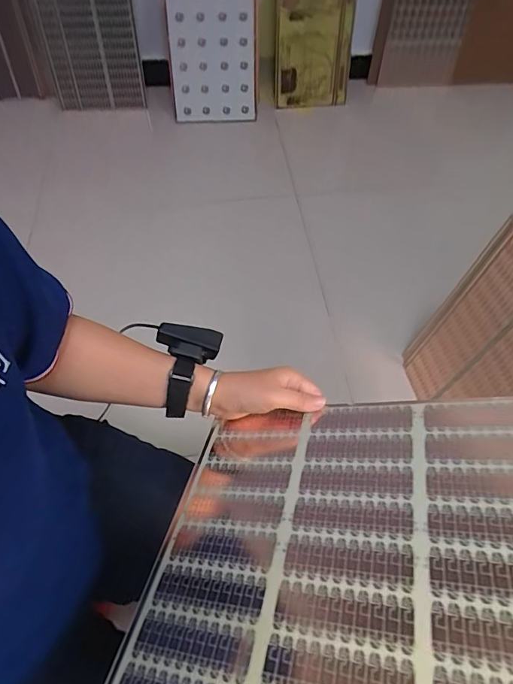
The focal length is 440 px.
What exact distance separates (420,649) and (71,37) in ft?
5.79

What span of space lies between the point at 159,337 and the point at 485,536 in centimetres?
34.7

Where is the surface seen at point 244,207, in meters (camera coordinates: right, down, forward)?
(-0.042, -0.481, 1.542)

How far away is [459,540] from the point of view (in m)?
0.33

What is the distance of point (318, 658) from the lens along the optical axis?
30.3cm

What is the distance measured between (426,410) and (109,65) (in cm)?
156.5

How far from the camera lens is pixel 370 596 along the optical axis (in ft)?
1.05

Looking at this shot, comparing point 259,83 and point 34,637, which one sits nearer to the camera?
point 34,637

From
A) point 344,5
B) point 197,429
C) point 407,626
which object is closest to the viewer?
point 407,626

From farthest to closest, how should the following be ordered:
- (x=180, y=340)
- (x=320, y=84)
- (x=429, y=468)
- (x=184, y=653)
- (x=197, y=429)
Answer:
1. (x=320, y=84)
2. (x=197, y=429)
3. (x=180, y=340)
4. (x=429, y=468)
5. (x=184, y=653)

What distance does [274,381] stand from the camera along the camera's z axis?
1.528 ft

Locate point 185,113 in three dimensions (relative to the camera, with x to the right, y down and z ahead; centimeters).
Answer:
(-25.5, -82.1, 154.3)

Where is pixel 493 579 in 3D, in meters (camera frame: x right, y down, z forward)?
(0.162, 0.162, 0.302)

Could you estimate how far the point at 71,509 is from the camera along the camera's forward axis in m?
0.42

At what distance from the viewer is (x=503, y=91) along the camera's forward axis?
1.80 m

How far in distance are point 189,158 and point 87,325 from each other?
1375mm

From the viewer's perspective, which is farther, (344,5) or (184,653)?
(344,5)

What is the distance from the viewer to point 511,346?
28.75 inches

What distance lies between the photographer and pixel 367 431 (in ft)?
1.41

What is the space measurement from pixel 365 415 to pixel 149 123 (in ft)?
5.23

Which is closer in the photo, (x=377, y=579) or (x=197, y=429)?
(x=377, y=579)

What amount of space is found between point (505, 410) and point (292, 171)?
131.8cm

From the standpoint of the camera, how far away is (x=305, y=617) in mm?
325
